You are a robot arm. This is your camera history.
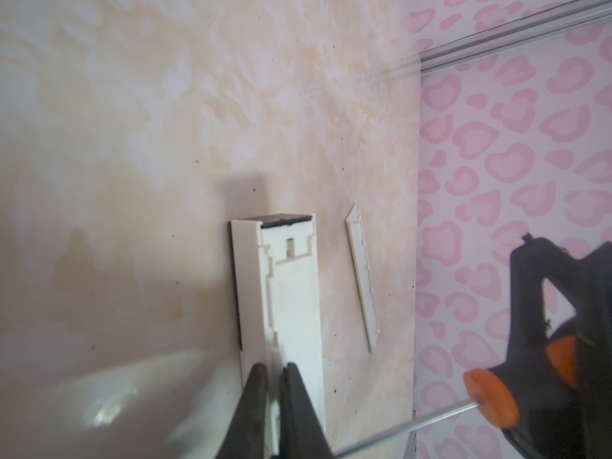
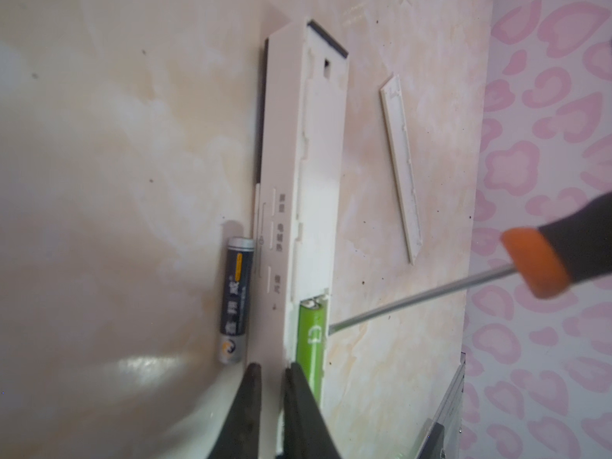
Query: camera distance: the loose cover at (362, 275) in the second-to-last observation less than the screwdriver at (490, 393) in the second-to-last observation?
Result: no
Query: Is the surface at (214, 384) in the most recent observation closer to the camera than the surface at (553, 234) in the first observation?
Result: yes
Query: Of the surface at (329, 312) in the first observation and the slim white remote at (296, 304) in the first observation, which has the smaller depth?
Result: the slim white remote at (296, 304) in the first observation
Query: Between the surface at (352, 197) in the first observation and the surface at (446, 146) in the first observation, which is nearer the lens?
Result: the surface at (352, 197) in the first observation
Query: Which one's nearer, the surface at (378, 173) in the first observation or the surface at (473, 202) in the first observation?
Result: the surface at (378, 173) in the first observation
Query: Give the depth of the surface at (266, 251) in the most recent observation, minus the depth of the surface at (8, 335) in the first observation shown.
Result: 1.9 inches
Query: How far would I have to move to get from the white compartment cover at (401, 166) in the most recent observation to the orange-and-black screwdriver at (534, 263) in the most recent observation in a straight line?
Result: approx. 6.1 inches
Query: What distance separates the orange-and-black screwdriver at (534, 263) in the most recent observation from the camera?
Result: approx. 3.0 inches
